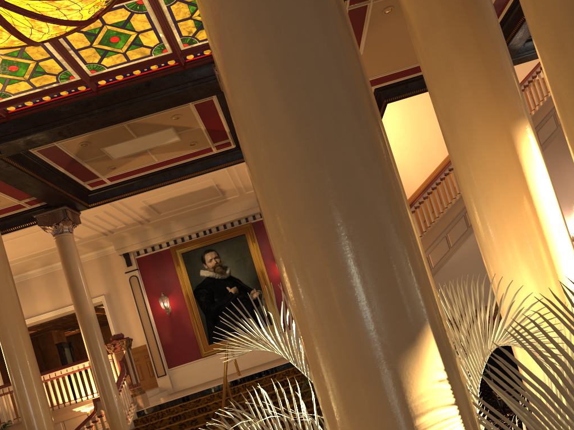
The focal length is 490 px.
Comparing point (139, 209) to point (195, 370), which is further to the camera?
point (195, 370)

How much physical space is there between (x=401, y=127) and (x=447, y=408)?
15597mm

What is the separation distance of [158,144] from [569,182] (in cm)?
1259

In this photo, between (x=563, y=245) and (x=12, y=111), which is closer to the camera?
(x=563, y=245)

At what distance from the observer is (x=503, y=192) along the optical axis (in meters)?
1.92

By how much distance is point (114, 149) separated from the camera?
936cm

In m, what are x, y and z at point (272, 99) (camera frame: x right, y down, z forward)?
(-0.03, -0.25, 1.14)

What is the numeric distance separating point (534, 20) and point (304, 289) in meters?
0.94

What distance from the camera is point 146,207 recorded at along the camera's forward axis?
1308 centimetres

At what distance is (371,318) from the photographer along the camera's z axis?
1005mm

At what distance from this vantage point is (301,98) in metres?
1.12

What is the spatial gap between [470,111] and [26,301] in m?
15.9

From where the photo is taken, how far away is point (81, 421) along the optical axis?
10.7m

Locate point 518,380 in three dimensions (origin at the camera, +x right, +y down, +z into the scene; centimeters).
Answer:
(64, 44, 124)

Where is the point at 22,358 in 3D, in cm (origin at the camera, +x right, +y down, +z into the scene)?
(-347, 190, 658)

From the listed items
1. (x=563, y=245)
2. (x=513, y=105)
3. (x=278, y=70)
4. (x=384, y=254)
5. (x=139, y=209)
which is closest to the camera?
(x=384, y=254)

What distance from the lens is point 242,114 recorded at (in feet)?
3.96

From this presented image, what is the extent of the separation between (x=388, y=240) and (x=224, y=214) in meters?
14.0

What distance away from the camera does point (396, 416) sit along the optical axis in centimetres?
96

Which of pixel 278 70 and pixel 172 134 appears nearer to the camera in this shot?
pixel 278 70

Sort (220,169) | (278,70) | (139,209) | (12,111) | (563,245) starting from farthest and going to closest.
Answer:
(139,209), (220,169), (12,111), (563,245), (278,70)

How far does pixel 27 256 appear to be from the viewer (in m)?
14.0

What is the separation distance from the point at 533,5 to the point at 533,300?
1045 mm
